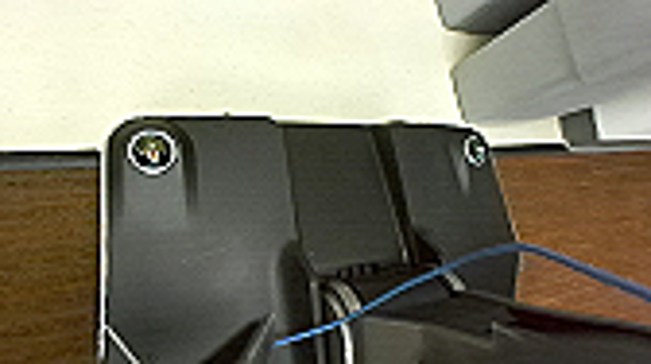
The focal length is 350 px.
### the depth at pixel 269,125? Measure in centimetres. Roughly is fine. Leave out the unit.
50

### the depth at pixel 505,342? Measure in centimetres. Roughly is fine. Leave out the unit.
22

### the depth at pixel 474,338? Measure in centimetres. Roughly is fine. Leave out the unit.
25

